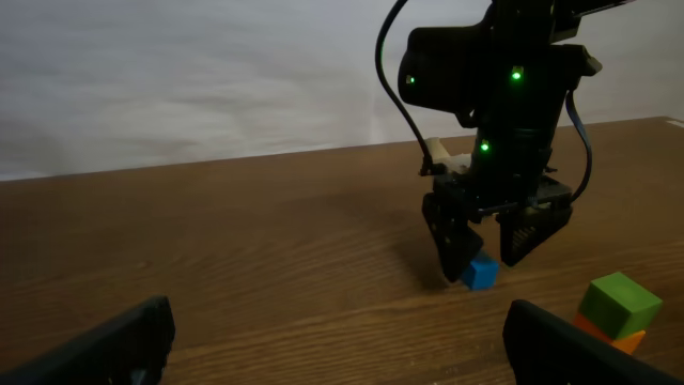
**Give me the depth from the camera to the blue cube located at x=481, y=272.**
Approximately 13.5 inches.

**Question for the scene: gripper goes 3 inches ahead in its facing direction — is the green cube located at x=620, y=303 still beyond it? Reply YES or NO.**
YES.

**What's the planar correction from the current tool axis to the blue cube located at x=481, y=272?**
5.5 inches to the right and 5.8 inches down.

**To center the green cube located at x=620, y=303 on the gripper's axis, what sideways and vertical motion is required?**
7.0 inches to the right and 3.3 inches down.

